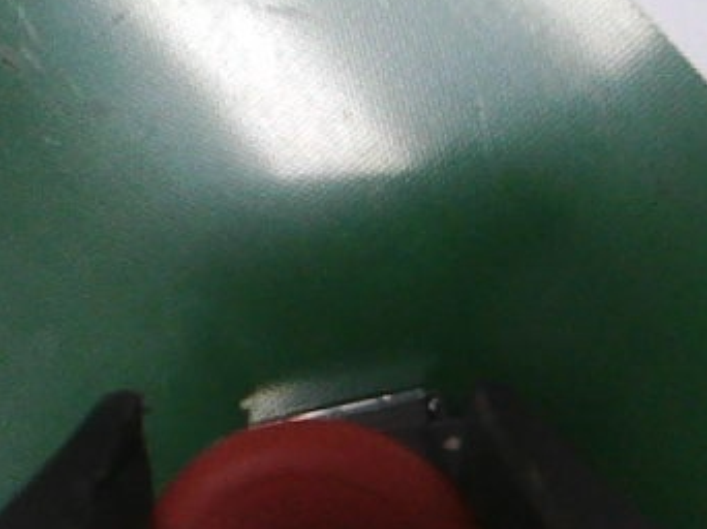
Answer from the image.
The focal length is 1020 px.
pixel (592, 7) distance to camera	172 mm
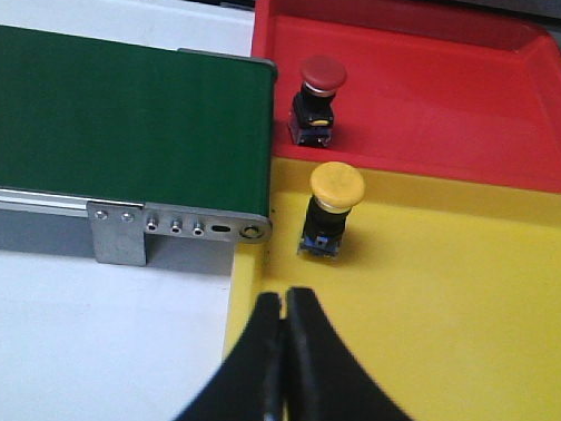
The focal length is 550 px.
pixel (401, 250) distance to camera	431 mm
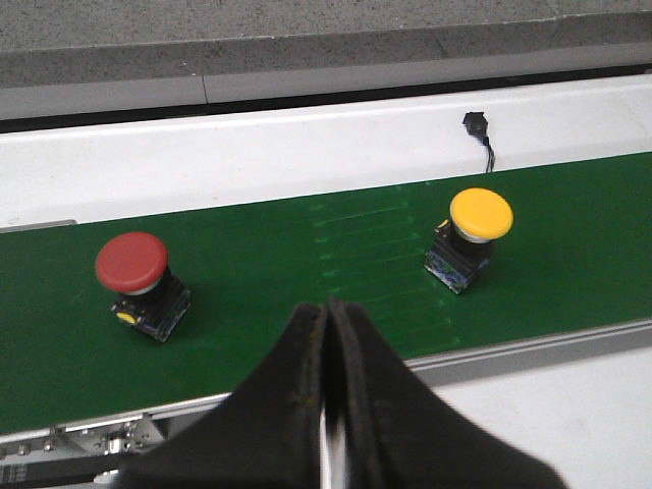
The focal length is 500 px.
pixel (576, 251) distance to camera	384 mm
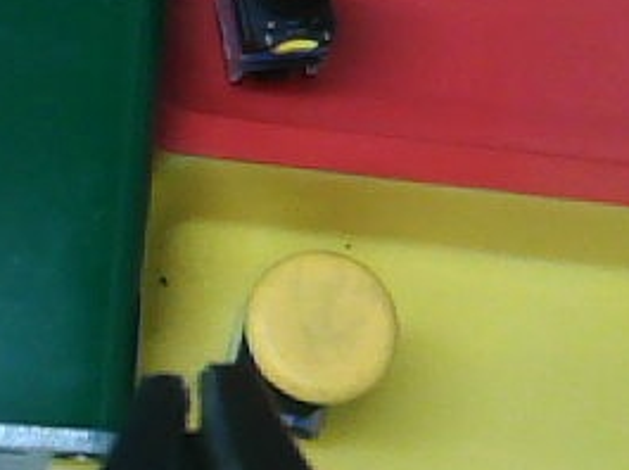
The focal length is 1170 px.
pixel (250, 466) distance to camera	95 mm
